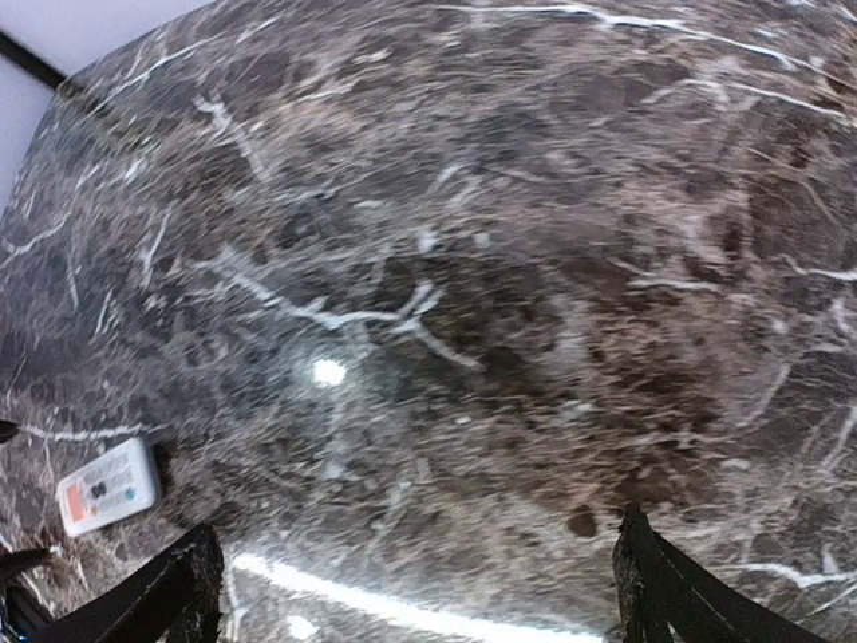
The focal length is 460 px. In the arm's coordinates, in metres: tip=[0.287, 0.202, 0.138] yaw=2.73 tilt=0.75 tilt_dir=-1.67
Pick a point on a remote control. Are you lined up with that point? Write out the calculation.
Remote control: at (117, 485)
Spot straight below the gripper: (491, 494)
Gap right in the image ≈ -0.253 m
Gap up in the image ≈ -0.015 m
Image right, in the arm's axes = (cos(yaw), sin(yaw)) = (cos(2.73), sin(2.73)) = (-0.916, 0.400)
Image up, in the arm's axes = (-sin(yaw), cos(yaw)) = (-0.400, -0.916)
Move = gap right × image right + gap up × image up = -0.253 × (-0.916, 0.400) + (-0.015) × (-0.400, -0.916) = (0.238, -0.087) m
New position = tip + move = (0.287, 0.202) + (0.238, -0.087) = (0.525, 0.115) m
Length of the move = √(0.238² + (-0.087)²) = 0.253 m
Lined up (within 0.02 m)? 0.253 ≥ 0.02, so no
